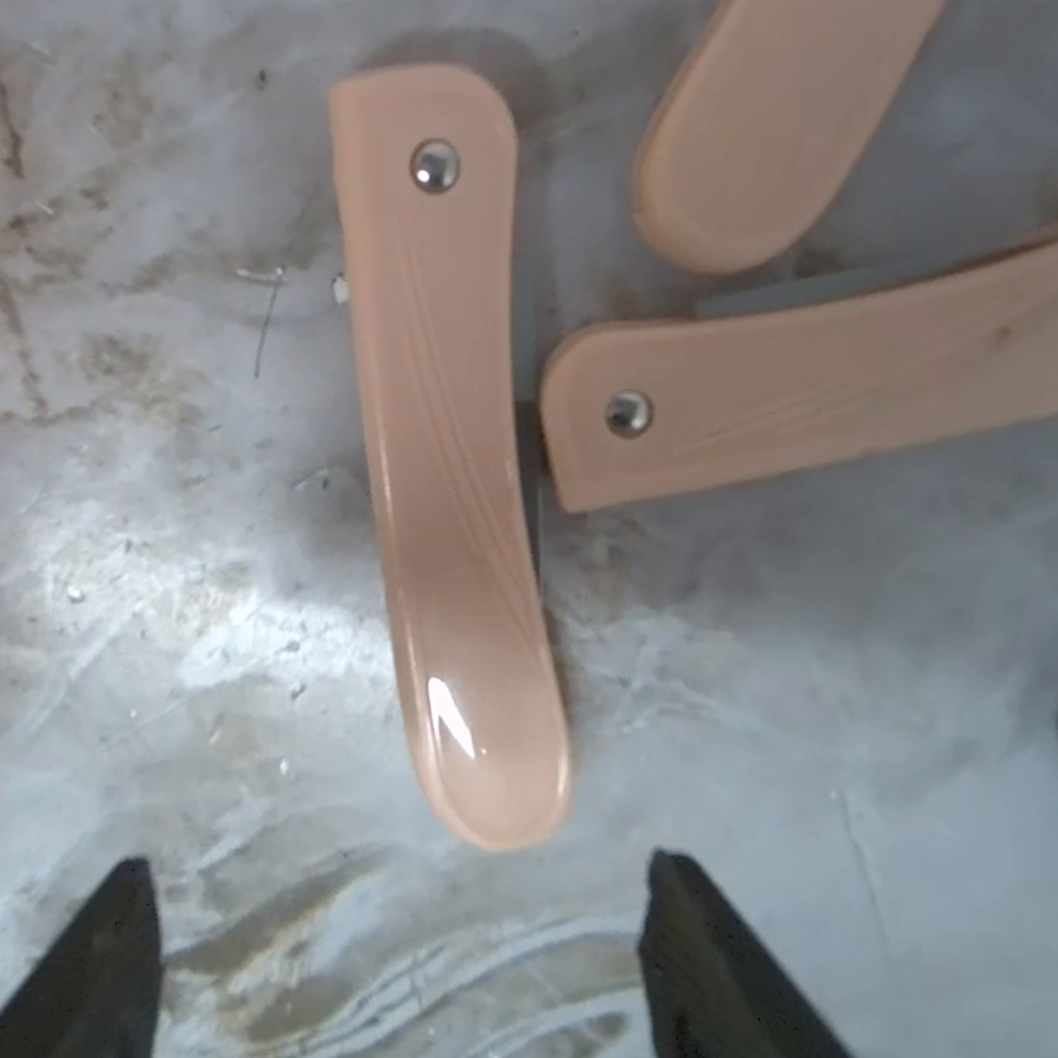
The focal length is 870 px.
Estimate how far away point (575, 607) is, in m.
0.12
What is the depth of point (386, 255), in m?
0.11
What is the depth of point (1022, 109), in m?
0.10
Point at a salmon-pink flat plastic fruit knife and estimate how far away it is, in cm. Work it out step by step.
Position in the image: (452, 472)
Edges: (417, 65), (487, 848)
Apparent size = sqrt((487 - 417)^2 + (848 - 65)^2) = 786 px
Actual size ≈ 9.9 cm
Depth = focal length * actual size / apparent size = 870 * 9.9 / 786 = 11.0 cm
